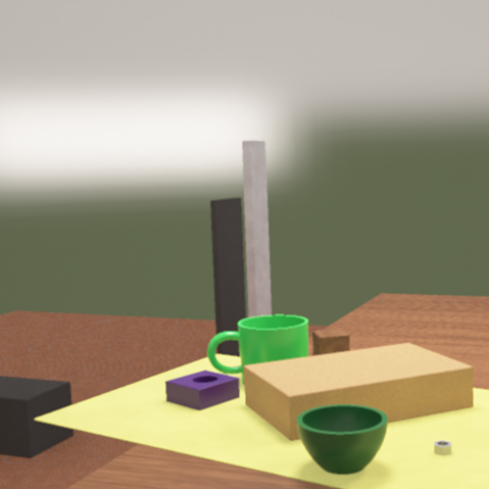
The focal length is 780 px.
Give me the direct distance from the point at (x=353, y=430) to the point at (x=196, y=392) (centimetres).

about 21.7 cm

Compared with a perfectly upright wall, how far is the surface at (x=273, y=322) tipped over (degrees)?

about 0 deg

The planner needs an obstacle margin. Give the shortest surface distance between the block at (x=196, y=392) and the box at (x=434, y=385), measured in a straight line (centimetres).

about 2.5 cm

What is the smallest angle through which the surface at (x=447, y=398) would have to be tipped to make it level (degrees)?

about 90 deg

